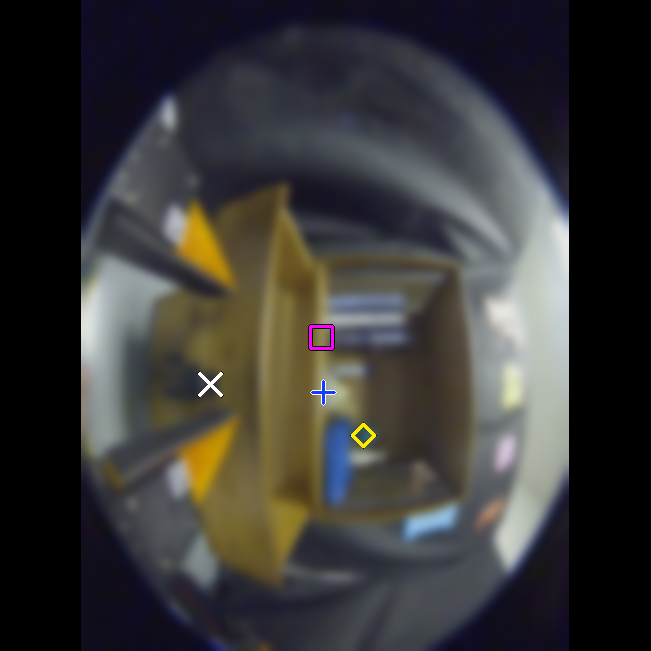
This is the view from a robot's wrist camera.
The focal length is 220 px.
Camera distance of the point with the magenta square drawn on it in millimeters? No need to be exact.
463mm.

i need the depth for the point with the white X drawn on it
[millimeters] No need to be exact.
194mm.

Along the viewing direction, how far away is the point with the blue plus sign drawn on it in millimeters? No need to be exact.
437mm.

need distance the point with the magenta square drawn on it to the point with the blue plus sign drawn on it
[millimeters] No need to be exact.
114mm.

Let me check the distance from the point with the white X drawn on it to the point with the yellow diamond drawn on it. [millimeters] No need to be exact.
538mm.

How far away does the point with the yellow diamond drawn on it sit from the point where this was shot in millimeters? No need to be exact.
584mm.

